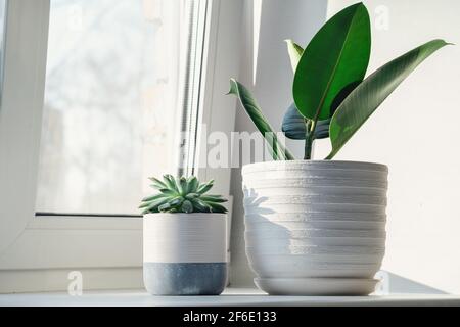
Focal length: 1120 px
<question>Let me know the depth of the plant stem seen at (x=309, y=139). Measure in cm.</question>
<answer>139.6 centimetres</answer>
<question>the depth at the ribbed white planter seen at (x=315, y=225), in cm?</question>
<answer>132.4 centimetres</answer>
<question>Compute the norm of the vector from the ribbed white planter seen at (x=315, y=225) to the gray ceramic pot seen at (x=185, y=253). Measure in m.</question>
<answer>0.158 metres</answer>
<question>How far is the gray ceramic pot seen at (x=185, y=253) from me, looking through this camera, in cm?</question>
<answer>133.8 centimetres</answer>
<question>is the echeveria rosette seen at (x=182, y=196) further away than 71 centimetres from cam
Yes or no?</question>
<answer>yes</answer>
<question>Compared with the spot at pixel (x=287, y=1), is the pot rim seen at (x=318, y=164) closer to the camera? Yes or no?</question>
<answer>yes</answer>
